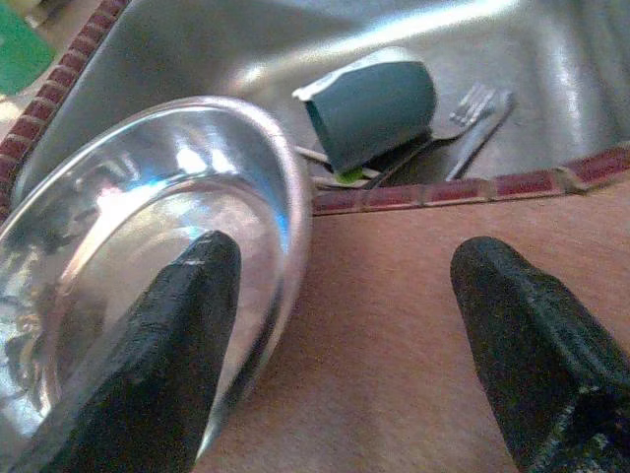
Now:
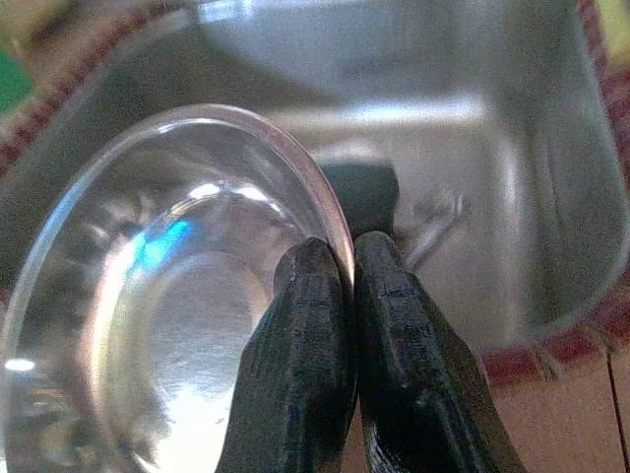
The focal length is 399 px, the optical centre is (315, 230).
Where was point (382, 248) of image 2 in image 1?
on the gripper
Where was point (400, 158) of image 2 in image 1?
[433, 69]
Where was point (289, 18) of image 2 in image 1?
out of view
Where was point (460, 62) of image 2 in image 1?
out of view
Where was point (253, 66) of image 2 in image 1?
[269, 1]
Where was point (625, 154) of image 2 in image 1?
out of view
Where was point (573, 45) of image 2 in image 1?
out of view
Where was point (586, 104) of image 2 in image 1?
out of view
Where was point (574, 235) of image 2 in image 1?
out of view
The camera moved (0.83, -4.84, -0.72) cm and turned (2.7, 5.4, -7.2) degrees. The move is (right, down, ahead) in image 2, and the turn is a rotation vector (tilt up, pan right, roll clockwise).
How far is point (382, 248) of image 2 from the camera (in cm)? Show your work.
Same point in image 1: it moves with the camera, so can't triangulate
Depth by eye ~ 8.9 cm
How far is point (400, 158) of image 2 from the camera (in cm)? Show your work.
Same point in image 1: (433, 69)
Lens distortion: small
Corrected for the turn = (433, 69) rotated by (-2.7, -5.4, 7.2) degrees = (409, 107)
Disparity in y = 107 - 158 = -51 px
Pixels from centre = 107 - 230 = -123 px
Depth = (focal length * move down - pixels from centre * move ahead) / disparity = (399 * (-4.84) - (-123) * (-0.72)) / (-51) = (-1931.16 - 88.56) / (-51) = -2019.72 / (-51) = 39.6 cm
